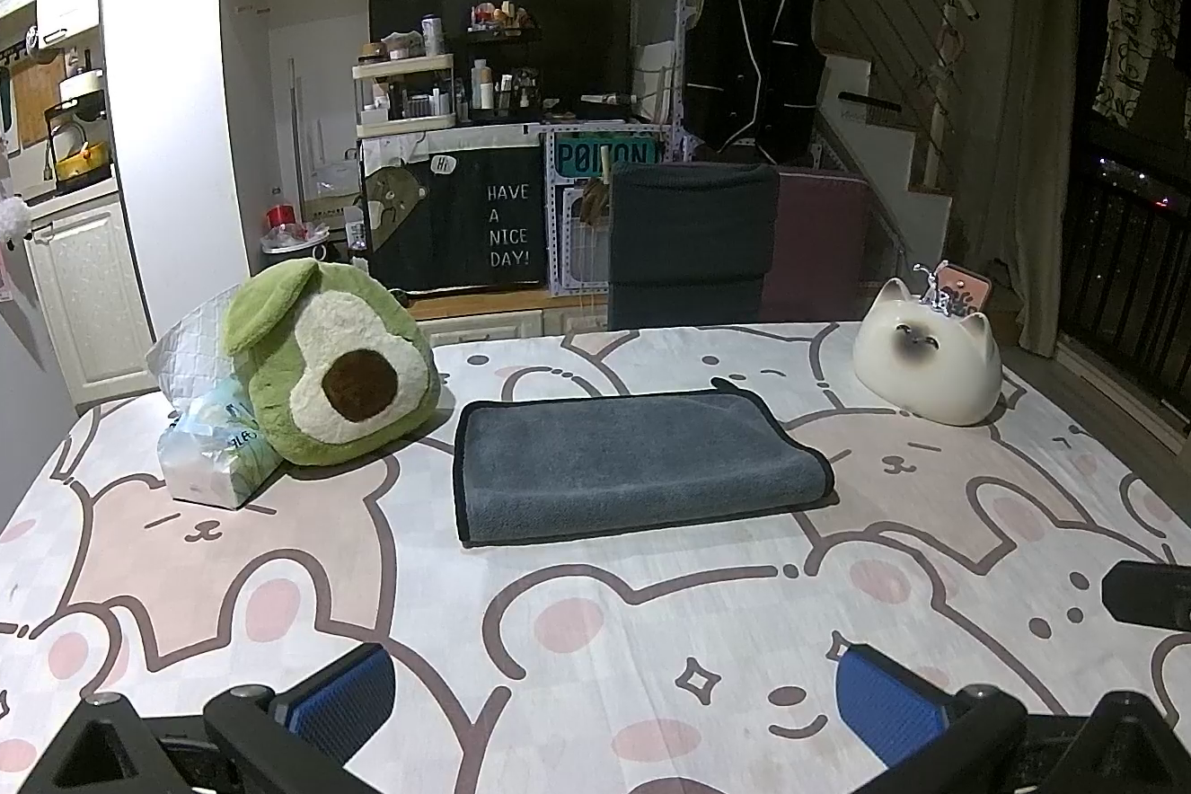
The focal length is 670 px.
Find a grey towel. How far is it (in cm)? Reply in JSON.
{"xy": [631, 464], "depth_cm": 55.2}
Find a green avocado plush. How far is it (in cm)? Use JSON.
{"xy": [330, 369], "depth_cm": 52.6}
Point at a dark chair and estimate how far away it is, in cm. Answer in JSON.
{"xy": [694, 248], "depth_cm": 135.9}
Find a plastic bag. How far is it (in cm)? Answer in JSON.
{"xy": [208, 440], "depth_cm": 48.0}
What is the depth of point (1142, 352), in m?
2.218
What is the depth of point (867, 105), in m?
1.958
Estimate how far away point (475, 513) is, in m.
0.471
